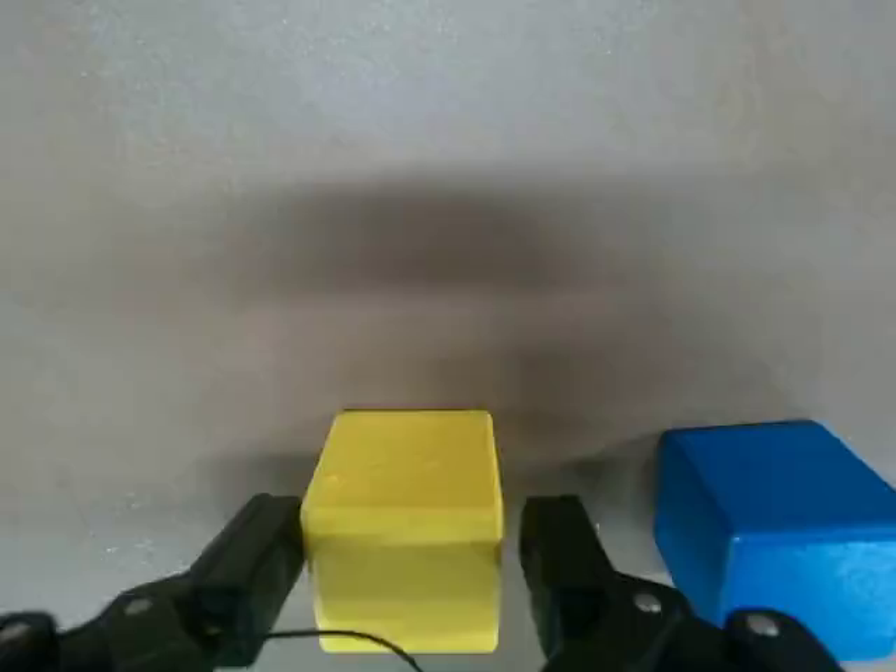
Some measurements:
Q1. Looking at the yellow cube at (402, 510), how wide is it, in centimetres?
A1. Probably around 4.7 centimetres.

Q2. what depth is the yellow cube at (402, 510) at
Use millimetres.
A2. Estimated at 129 millimetres.

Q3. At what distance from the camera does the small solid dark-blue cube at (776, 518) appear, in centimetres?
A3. Its depth is about 13.4 centimetres.

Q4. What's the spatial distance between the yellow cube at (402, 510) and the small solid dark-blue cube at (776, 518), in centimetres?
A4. Roughly 9.3 centimetres in a straight line.

